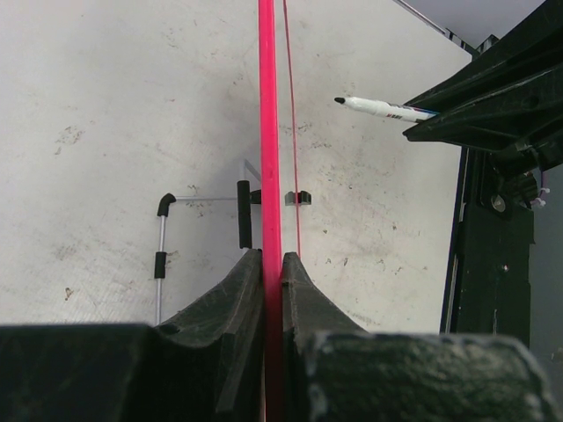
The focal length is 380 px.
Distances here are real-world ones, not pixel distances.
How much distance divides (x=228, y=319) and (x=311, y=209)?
15.57 inches

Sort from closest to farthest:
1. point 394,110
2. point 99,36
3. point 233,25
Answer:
point 394,110
point 99,36
point 233,25

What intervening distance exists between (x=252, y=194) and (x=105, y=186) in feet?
0.51

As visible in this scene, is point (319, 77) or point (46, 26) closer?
point (46, 26)

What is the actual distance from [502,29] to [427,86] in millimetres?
265

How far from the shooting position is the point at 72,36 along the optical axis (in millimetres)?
422

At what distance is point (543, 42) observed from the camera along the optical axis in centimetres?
23.2

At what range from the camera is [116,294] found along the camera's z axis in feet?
1.18

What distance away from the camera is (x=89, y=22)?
43.6cm

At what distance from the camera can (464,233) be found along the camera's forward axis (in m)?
0.56

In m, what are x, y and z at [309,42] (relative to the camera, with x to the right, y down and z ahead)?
(0.041, -0.248, 0.561)

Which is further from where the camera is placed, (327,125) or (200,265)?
(327,125)

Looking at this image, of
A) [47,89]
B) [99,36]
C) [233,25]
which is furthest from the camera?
[233,25]

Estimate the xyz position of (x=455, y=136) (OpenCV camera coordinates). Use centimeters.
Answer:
(13.2, -5.6, 28.7)

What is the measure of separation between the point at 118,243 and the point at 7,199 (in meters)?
0.10

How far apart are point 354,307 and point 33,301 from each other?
12.96 inches

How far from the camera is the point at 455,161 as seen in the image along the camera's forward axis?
1.985 ft

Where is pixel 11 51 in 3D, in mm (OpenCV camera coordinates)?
(-276, -163, 391)

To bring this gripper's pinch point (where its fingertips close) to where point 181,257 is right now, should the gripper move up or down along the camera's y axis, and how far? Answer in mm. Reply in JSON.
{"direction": "down", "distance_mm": 29}

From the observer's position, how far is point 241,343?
0.226 feet

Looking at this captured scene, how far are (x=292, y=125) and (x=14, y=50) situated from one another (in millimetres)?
313

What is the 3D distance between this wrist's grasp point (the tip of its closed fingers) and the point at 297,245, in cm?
30.1

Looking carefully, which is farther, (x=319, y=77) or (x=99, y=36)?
(x=319, y=77)

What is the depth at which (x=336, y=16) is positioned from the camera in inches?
23.76

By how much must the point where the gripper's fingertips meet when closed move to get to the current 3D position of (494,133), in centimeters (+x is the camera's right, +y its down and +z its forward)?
(15.9, -7.6, 12.5)

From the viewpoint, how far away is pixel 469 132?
280 mm

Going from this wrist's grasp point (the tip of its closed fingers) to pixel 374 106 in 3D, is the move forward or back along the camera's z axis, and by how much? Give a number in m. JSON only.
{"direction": "forward", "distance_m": 0.096}
